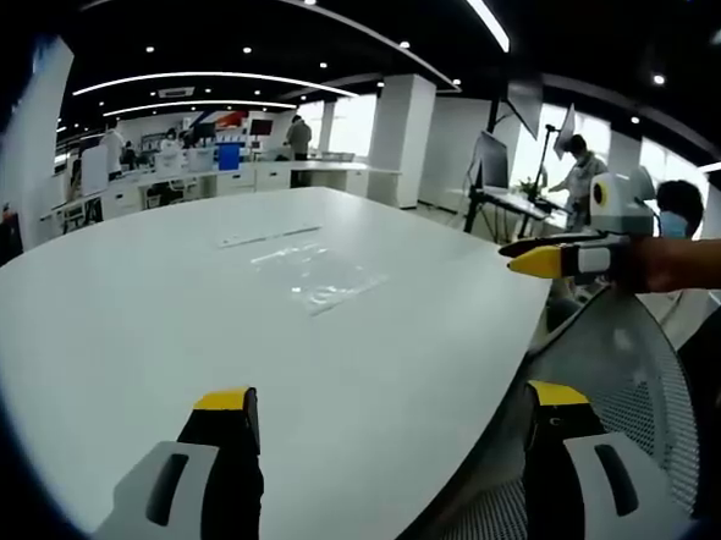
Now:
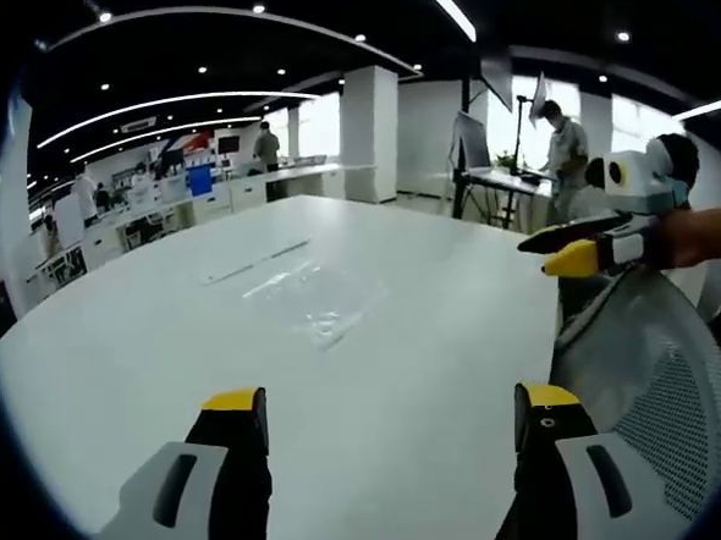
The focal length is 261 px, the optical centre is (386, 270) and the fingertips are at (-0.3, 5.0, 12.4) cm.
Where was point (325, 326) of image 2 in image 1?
[321, 296]
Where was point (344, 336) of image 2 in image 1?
[336, 306]
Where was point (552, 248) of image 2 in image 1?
[522, 252]
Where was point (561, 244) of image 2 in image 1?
[529, 249]
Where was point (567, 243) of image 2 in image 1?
[533, 248]
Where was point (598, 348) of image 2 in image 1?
[566, 360]
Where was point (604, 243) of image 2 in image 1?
[570, 252]
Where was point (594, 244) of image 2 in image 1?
[558, 251]
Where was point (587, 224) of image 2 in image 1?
[565, 238]
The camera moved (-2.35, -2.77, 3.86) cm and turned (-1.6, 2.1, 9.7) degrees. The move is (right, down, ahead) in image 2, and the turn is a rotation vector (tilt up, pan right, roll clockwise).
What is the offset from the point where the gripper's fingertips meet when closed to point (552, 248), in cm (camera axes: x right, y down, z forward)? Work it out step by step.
Same point in image 1: (522, 252)
Lens distortion: too large to triangulate
Estimated depth: about 24.3 cm
Right of the camera: about 18.2 cm
Down from the camera: about -2.4 cm
Offset = (right, down, depth) - fingertips = (18.2, -2.4, 24.3) - (-0.3, 5.0, 12.4) = (18.5, -7.4, 11.9) cm
Would the fingertips close on that exact spot? no
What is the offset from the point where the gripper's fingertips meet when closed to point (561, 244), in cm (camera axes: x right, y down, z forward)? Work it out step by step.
Same point in image 1: (529, 249)
Lens distortion: too large to triangulate
Estimated depth: about 23.6 cm
Right of the camera: about 19.0 cm
Down from the camera: about -2.7 cm
Offset = (right, down, depth) - fingertips = (19.0, -2.7, 23.6) - (-0.3, 5.0, 12.4) = (19.3, -7.7, 11.2) cm
Would the fingertips close on that exact spot? no
